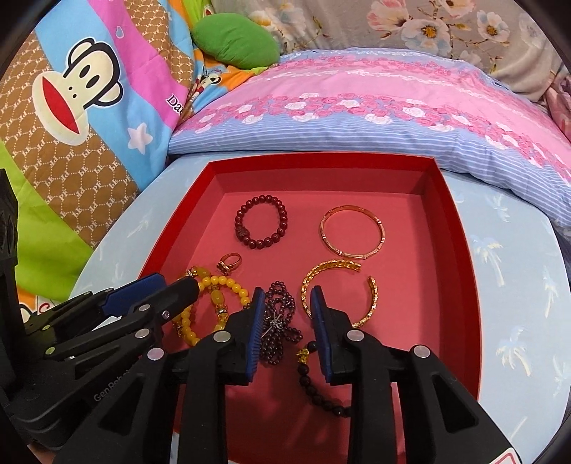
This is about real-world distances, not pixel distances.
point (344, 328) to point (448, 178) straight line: 23.5 centimetres
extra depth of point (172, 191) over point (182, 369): 24.8 centimetres
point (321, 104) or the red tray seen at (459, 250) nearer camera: the red tray seen at (459, 250)
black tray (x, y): not in the image
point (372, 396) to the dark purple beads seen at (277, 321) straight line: 10.4 centimetres
